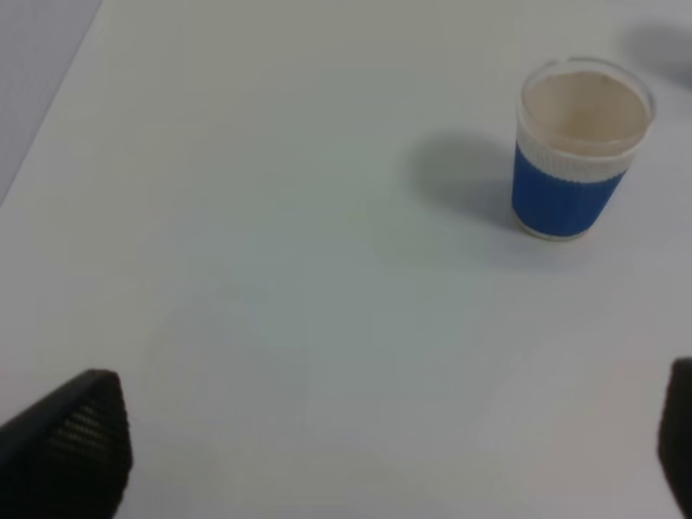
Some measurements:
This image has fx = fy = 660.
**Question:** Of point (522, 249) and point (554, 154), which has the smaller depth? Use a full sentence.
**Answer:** When point (522, 249) and point (554, 154) are compared by distance to the camera, the closer is point (554, 154).

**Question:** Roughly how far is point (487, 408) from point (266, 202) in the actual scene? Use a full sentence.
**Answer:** distance from point (487, 408) to point (266, 202) is roughly 208 millimeters

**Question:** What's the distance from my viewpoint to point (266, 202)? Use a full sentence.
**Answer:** Relative to the camera, point (266, 202) sits at a depth of 464 millimeters.

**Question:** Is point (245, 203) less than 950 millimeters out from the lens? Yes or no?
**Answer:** yes

